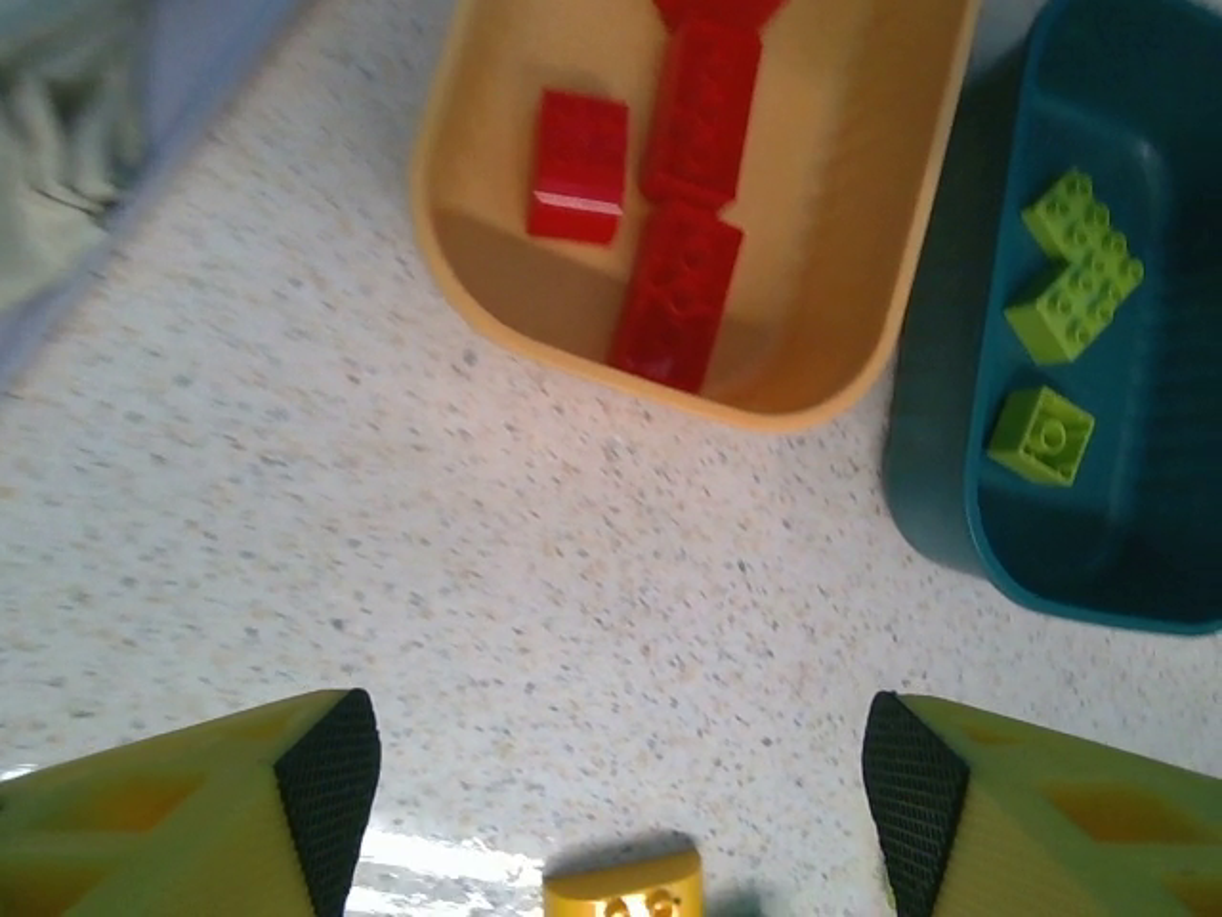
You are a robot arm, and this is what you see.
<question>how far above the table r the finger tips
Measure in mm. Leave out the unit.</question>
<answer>186</answer>
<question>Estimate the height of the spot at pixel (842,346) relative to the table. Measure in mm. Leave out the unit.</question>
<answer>50</answer>
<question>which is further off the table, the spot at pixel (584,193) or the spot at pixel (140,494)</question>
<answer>spot at pixel (584,193)</answer>
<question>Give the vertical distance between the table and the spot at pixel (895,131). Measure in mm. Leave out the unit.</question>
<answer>46</answer>
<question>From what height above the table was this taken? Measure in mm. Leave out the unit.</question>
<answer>275</answer>
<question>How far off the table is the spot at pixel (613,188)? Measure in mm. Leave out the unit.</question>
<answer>24</answer>
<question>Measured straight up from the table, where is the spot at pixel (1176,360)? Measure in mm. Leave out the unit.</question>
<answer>27</answer>
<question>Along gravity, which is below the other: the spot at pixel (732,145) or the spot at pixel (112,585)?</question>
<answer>spot at pixel (112,585)</answer>
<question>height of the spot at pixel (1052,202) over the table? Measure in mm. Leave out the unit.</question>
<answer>17</answer>
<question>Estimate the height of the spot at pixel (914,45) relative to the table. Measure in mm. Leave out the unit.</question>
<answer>43</answer>
